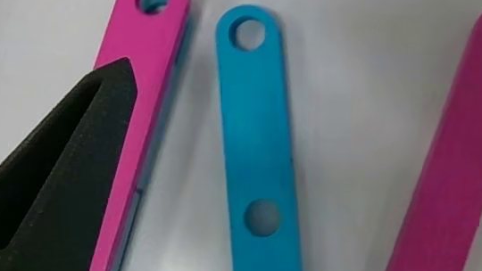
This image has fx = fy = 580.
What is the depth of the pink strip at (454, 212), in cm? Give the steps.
Physical size ≈ 1.9 cm
Edge pixels: (411, 198), (480, 221)
Size in the image = √((480 − 411)² + (221 − 198)²) = 73 px
Depth = focal length × physical size / size in the image = 580 × 1.9 / 73 = 15.1 cm
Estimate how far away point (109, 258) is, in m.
0.149
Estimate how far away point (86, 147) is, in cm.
10.0
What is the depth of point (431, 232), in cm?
15.2
